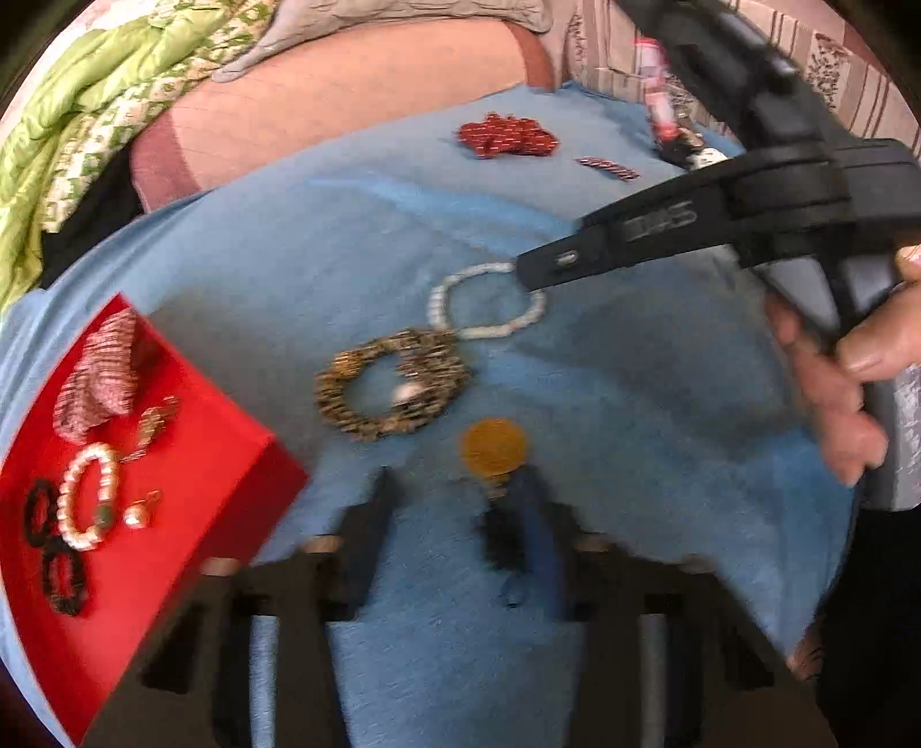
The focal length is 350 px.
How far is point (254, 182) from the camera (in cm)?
33.3
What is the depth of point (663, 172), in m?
0.289
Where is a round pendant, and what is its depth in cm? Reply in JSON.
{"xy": [494, 445], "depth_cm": 12.4}
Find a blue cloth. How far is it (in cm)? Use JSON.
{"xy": [647, 390], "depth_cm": 14.3}
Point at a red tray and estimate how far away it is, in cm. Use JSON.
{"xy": [196, 515], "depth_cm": 11.8}
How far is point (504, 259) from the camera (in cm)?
20.3
